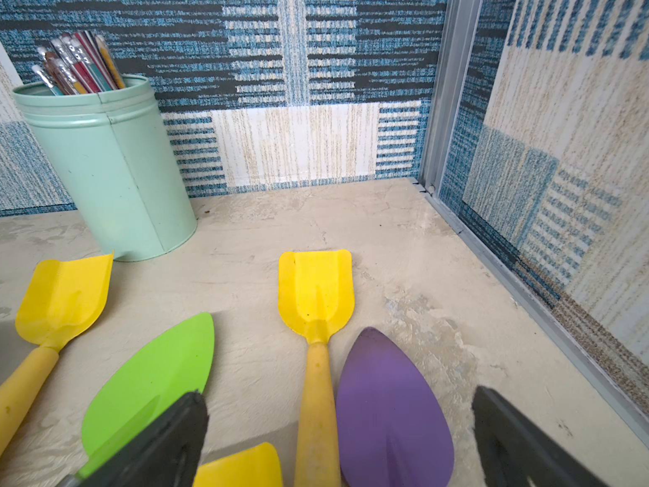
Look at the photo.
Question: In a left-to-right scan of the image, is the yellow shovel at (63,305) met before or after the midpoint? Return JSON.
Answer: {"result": "before"}

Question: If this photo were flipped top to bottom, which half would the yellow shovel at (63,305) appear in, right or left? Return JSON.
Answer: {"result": "left"}

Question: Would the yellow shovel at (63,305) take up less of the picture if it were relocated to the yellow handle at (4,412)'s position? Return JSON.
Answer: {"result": "no"}

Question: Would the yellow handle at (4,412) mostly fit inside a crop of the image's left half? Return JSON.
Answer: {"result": "yes"}

